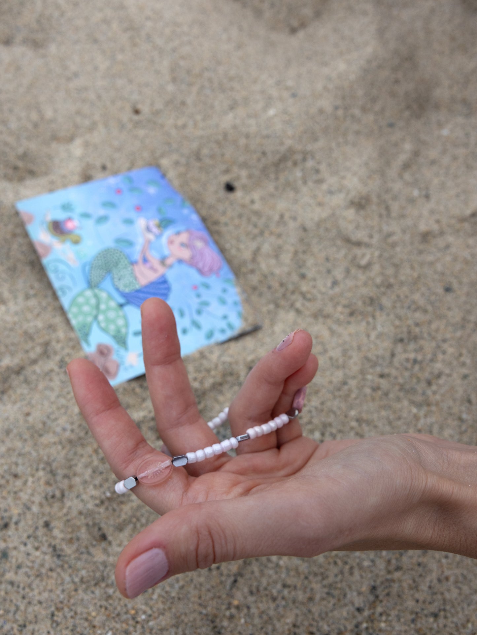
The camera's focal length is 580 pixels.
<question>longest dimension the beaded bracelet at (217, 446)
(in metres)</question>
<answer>Approximately 0.071 metres</answer>
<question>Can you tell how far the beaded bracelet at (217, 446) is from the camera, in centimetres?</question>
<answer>Approximately 19.7 centimetres</answer>
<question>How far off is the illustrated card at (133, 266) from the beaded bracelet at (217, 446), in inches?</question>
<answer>Approximately 4.5 inches</answer>
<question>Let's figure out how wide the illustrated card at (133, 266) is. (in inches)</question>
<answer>Approximately 4.5 inches</answer>
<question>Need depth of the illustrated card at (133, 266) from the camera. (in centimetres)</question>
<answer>Approximately 27.8 centimetres</answer>
